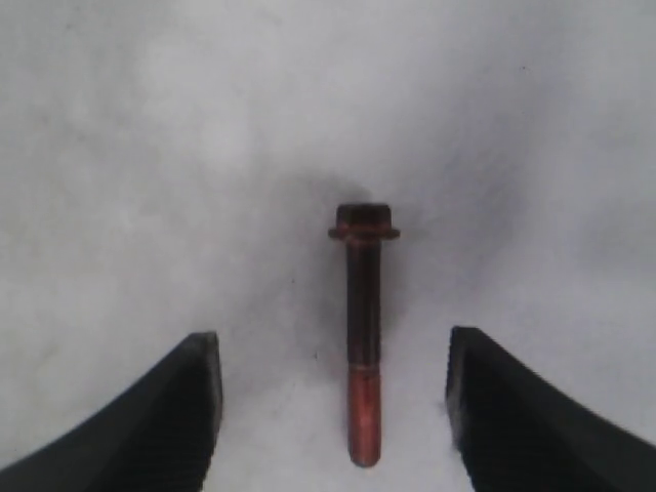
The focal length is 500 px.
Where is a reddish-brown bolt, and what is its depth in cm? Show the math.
Position in the image: (365, 339)
Opposite edges: (364, 204), (364, 466)
Apparent size = 466 − 204 = 262 px
Physical size ≈ 7.7 cm
Distance from the camera = focal length × physical size ÷ apparent size = 500 × 7.7 ÷ 262 = 14.7 cm
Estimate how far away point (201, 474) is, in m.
0.103
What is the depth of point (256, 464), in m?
0.153
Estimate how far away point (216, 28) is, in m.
0.158
